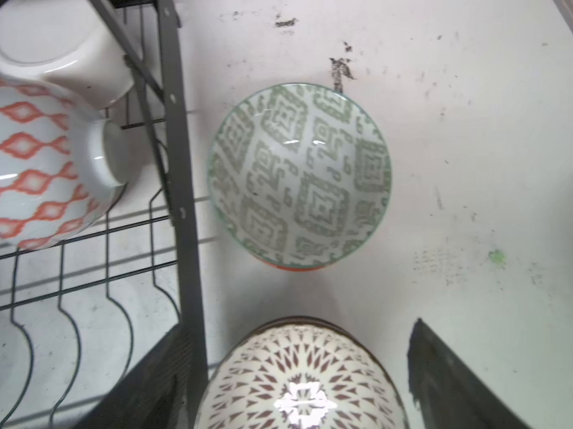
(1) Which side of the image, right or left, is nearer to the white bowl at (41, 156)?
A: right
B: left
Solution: B
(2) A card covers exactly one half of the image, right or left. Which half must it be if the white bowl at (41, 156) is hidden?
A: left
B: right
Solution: A
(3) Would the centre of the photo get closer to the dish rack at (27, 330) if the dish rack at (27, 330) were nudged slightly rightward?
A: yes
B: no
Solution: A
